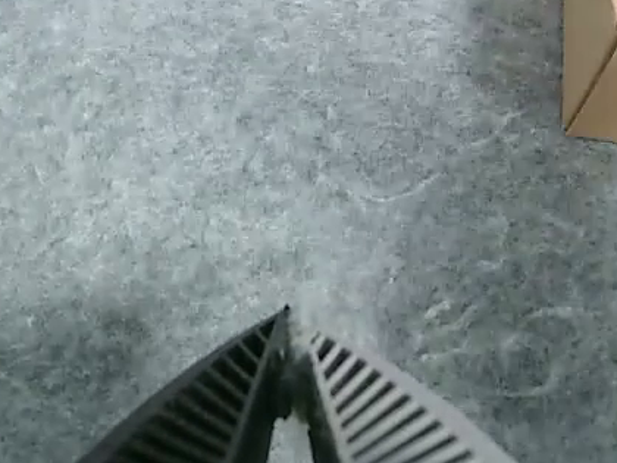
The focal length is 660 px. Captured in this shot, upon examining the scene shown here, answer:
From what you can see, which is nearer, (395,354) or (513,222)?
(395,354)

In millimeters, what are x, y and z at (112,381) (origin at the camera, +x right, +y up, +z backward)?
(-57, -43, -194)

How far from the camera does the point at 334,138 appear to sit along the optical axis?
0.23m

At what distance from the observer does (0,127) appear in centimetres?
23.7

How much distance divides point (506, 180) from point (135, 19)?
153 millimetres

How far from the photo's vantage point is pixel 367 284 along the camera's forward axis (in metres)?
0.21

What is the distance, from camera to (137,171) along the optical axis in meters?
0.23

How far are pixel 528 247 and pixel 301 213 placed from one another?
2.93 inches

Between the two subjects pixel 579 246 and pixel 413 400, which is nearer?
pixel 413 400

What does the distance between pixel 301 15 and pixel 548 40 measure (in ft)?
0.32

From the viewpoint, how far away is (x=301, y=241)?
0.21 meters

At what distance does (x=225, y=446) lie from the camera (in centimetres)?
9.5

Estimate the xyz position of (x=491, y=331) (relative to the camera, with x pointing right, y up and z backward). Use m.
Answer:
(0.055, -0.030, -0.199)

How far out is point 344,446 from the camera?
0.306 feet

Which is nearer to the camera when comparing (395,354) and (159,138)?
(395,354)

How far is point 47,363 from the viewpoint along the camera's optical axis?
19.7 centimetres

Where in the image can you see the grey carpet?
(83, 99)

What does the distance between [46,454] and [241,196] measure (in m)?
0.10
